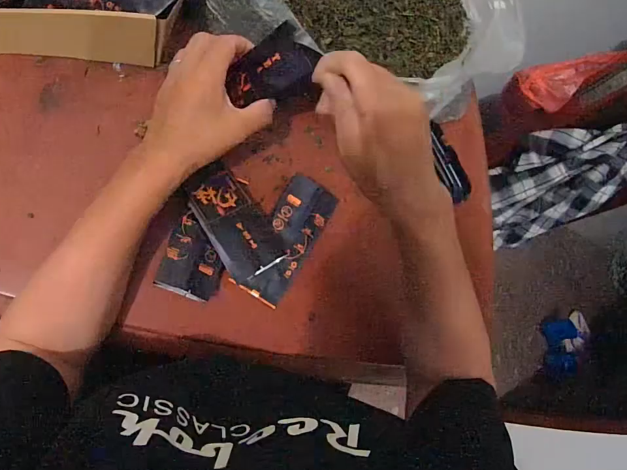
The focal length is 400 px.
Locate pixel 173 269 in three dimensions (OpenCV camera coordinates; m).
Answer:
(-0.126, 0.032, 0.348)

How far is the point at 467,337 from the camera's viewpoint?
349 millimetres

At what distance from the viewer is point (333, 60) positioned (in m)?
0.264

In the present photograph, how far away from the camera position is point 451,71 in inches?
17.91

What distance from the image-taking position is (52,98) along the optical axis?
0.341 m

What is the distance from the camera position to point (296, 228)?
412 millimetres

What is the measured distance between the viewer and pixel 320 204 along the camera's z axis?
0.420 m

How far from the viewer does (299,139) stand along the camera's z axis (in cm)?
44.5

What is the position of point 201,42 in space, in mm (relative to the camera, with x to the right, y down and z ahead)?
(-92, -171, 317)

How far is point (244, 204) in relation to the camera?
0.389m

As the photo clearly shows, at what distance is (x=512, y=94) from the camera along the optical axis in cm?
78.1

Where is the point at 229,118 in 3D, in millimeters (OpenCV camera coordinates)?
(-67, -98, 321)
